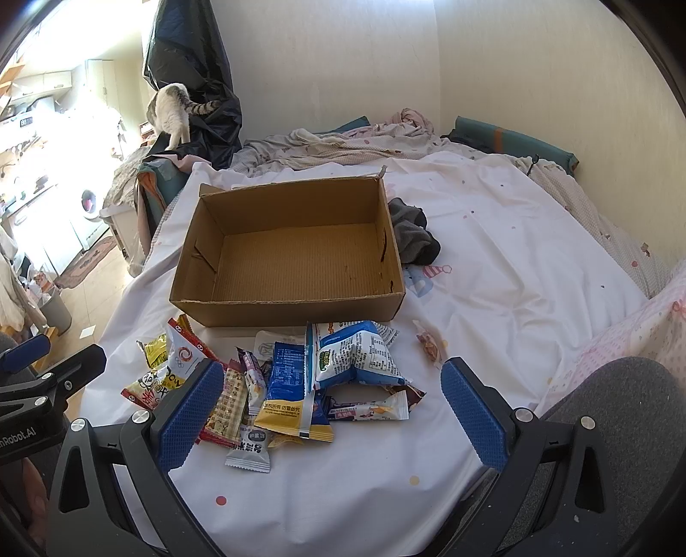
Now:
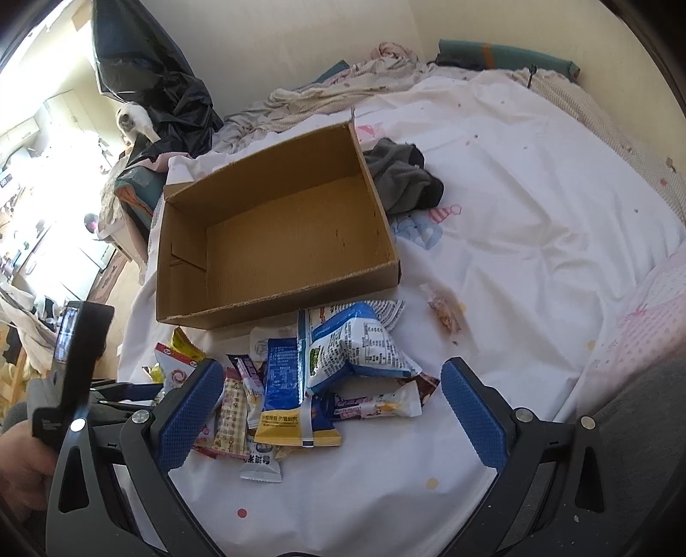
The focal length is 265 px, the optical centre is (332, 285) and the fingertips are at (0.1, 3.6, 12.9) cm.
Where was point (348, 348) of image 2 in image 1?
[357, 352]
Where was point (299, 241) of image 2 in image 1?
[311, 267]
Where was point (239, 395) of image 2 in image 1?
[239, 385]
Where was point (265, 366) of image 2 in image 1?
[268, 364]
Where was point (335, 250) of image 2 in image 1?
[343, 280]
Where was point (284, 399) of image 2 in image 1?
[287, 393]
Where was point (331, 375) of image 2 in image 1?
[338, 373]
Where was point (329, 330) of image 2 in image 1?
[339, 339]
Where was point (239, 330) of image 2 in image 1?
[242, 332]
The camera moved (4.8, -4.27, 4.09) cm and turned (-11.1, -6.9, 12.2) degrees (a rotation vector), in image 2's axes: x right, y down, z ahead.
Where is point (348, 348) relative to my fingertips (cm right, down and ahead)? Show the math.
Match in image 1: (357, 352)
Lens distortion: small
With the camera's turn undone = (357, 352) rotated by (11.1, 6.9, -12.2) degrees = (397, 290)
Shift in y = 290 - 348 = -58 px
Pixels from centre = 290 - 285 = 5 px
Depth = (focal length · move down - pixels from centre · move ahead) / shift = (265 · (-4.27) - 5 · 4.09) / (-58) = (-1131.55 - 20.45) / (-58) = -1152 / (-58) = 19.9 cm
Right of the camera = (x - centre x) · depth / focal length = (348 - 332) · 19.9 / 265 = 1.2 cm
Down from the camera = (y - centre y) · depth / focal length = (348 - 285) · 19.9 / 265 = 4.7 cm
From the fingertips = (right, down, depth) - fingertips = (1.2, 4.7, 19.9) - (0.1, 3.6, 12.9) = (1.1, 1.1, 7.0) cm
Is that point where the fingertips would close? no
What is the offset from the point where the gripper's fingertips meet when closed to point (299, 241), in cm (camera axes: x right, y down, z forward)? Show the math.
Match in image 1: (311, 267)
Lens distortion: small
With the camera's turn undone = (311, 267) rotated by (11.1, 6.9, -12.2) degrees = (334, 216)
Shift in x = 334 - 299 = 35 px
Pixels from centre = 334 - 332 = 2 px
Depth = (focal length · move right - pixels from centre · move ahead) / shift = (265 · 4.8 - 2 · 4.09) / 35 = (1272 - 8.18) / 35 = 1263.82 / 35 = 36.1 cm
Right of the camera = (x - centre x) · depth / focal length = (299 - 332) · 36.1 / 265 = -4.5 cm
Down from the camera = (y - centre y) · depth / focal length = (241 - 285) · 36.1 / 265 = -6.0 cm
From the fingertips = (right, down, depth) - fingertips = (-4.5, -6.0, 36.1) - (0.1, 3.6, 12.9) = (-4.6, -9.6, 23.2) cm
Is that point where the fingertips would close? no
